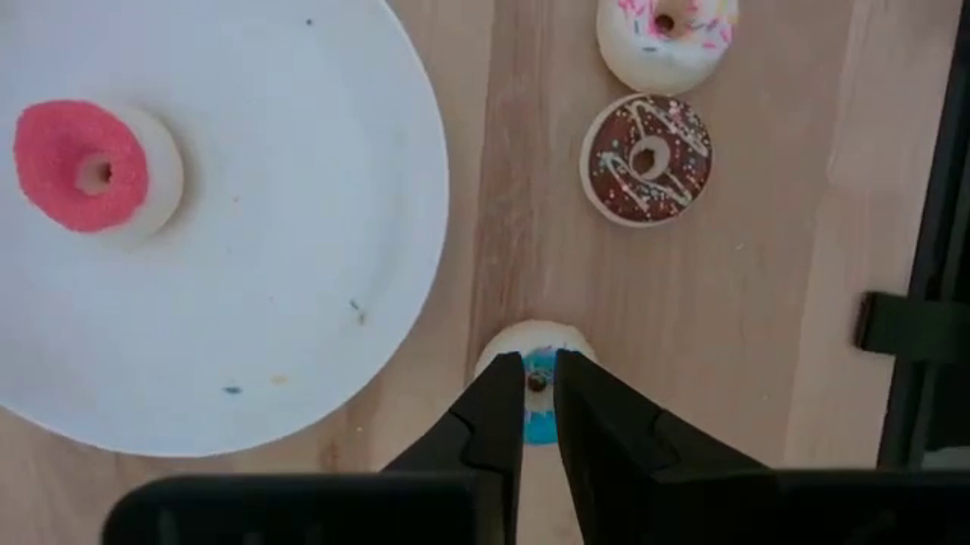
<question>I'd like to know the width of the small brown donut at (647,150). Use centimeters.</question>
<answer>I'd say 4.7 centimeters.</answer>
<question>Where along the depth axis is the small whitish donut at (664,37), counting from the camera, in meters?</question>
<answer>Approximately 0.172 meters.</answer>
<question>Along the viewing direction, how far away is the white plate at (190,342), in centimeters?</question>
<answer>18.2 centimeters or so.</answer>
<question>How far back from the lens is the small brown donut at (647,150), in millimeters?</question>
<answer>The depth is 183 millimeters.</answer>
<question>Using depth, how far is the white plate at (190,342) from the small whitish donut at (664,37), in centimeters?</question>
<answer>About 20.5 centimeters apart.</answer>
